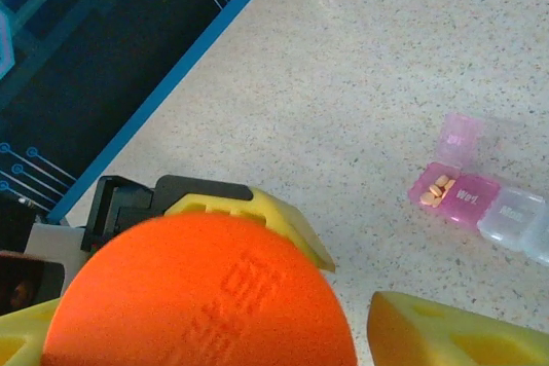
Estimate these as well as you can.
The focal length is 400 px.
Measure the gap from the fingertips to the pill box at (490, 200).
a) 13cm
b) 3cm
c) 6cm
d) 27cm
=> d
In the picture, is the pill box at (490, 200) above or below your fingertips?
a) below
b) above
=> b
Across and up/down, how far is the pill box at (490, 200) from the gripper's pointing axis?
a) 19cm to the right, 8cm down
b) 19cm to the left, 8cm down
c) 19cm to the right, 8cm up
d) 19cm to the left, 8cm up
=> a
